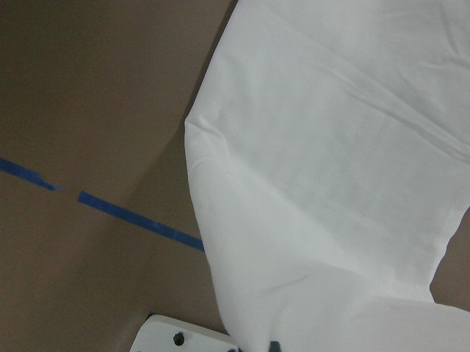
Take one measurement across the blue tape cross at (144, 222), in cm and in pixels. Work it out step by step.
True size ≈ 12.6 cm
Endpoints: (78, 195), (203, 247)
Apparent size = √((203 − 78)² + (247 − 195)²) = 135 px
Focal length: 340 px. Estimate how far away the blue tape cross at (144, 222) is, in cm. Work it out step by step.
Depth = focal length × true size ÷ apparent size = 340 × 12.6 ÷ 135 = 31.7 cm
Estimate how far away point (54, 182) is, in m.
0.308
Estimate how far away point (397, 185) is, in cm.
37.0
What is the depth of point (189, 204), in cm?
33.3
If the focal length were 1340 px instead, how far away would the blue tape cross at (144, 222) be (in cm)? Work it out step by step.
Depth = focal length × true size ÷ apparent size = 1340 × 12.6 ÷ 135 = 125.1 cm
